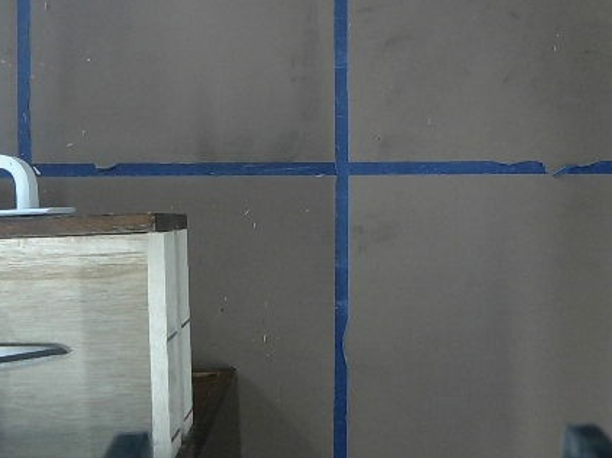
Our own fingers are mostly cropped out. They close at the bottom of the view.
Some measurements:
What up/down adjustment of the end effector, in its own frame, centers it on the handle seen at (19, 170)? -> 5.1 cm up
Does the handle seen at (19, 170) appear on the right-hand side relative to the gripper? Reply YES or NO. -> NO
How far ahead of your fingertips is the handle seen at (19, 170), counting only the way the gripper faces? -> 25.7 cm
